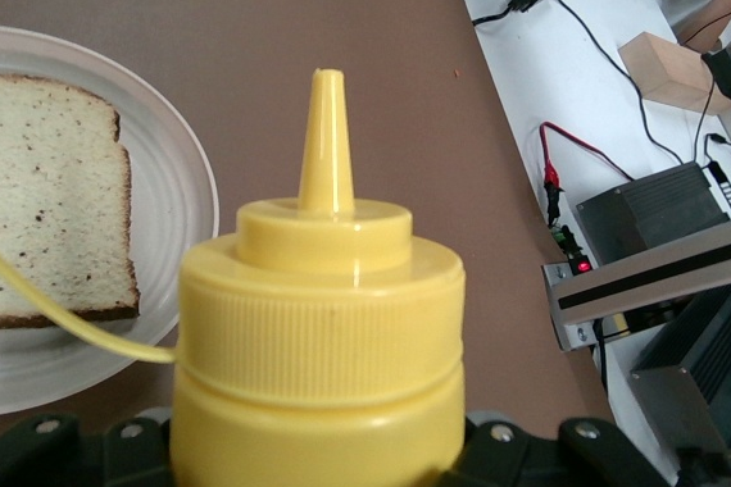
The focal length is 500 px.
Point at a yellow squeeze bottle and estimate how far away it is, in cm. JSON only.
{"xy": [319, 388], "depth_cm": 7.8}
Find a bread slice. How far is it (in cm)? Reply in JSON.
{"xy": [40, 159], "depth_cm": 25.7}
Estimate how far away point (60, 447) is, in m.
0.100
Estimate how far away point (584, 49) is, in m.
0.757
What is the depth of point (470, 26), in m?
0.591
